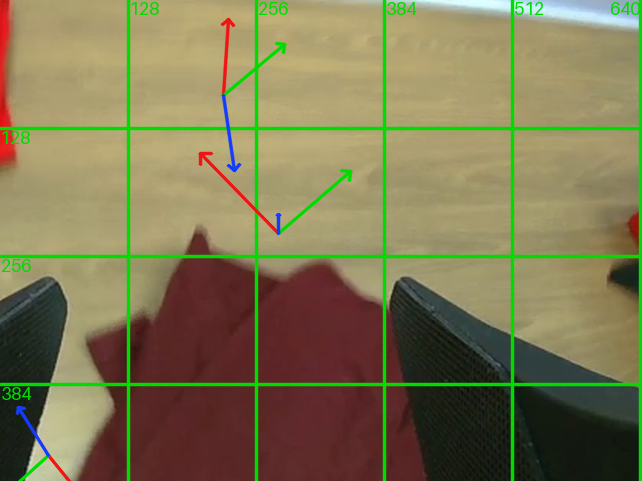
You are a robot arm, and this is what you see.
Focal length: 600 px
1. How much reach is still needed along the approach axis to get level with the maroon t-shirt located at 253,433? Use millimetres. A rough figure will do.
66 mm
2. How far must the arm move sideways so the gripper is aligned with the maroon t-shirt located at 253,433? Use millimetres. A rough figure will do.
9 mm right
